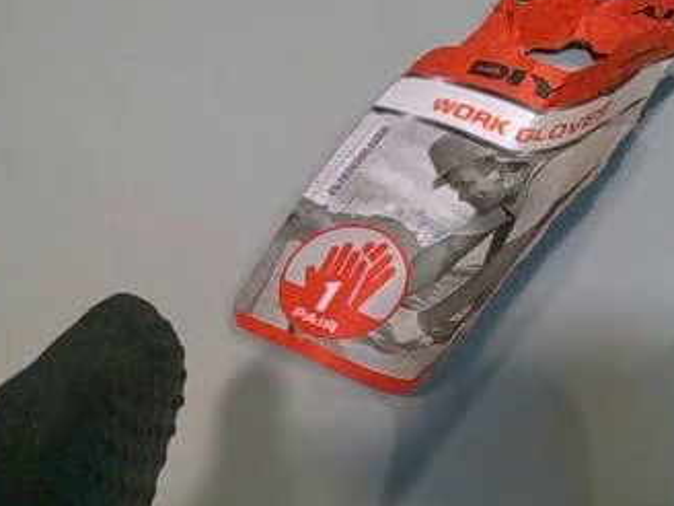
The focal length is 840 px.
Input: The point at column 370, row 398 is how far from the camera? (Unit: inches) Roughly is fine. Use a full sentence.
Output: The estimated depth of the point at column 370, row 398 from the camera is 6 in.
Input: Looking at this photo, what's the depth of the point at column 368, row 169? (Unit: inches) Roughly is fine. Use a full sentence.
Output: The camera is separated from the point at column 368, row 169 by 6 in.
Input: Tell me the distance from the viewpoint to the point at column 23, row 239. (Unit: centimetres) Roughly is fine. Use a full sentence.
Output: The camera is separated from the point at column 23, row 239 by 21 cm.
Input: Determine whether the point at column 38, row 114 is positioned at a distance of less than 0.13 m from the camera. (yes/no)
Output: no
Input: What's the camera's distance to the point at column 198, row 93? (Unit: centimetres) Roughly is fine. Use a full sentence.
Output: The point at column 198, row 93 appears at a camera distance of 22 cm.
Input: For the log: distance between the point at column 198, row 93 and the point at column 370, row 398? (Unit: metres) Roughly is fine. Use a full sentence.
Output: The estimated distance from the point at column 370, row 398 to the point at column 198, row 93 is 0.11 m.
